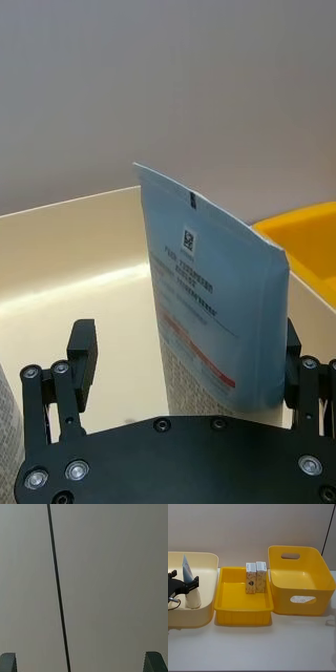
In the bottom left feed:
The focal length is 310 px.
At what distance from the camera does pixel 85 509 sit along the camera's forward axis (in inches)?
16.93

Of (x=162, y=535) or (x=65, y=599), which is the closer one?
(x=65, y=599)

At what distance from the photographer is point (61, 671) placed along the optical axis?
41.5cm

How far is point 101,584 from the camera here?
0.431 m

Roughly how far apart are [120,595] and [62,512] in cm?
14.1

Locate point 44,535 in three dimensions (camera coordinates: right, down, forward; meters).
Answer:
(-0.054, -0.071, 0.417)

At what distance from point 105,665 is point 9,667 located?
287mm

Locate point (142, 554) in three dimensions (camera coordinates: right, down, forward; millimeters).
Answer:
(82, -47, 445)

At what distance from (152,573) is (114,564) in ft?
0.189

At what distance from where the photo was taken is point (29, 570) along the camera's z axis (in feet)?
1.347

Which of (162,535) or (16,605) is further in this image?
(162,535)

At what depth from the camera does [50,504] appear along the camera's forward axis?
420 mm

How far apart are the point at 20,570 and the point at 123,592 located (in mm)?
147

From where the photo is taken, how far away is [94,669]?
1.393ft

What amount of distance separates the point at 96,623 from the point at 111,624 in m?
0.021

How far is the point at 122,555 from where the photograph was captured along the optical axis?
439 mm

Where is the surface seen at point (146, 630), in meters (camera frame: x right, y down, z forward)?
(0.088, 0.060, 0.443)

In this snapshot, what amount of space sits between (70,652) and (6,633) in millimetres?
91

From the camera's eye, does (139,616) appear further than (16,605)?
Yes

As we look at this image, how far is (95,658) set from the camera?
42.6 cm

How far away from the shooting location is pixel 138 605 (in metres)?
0.441
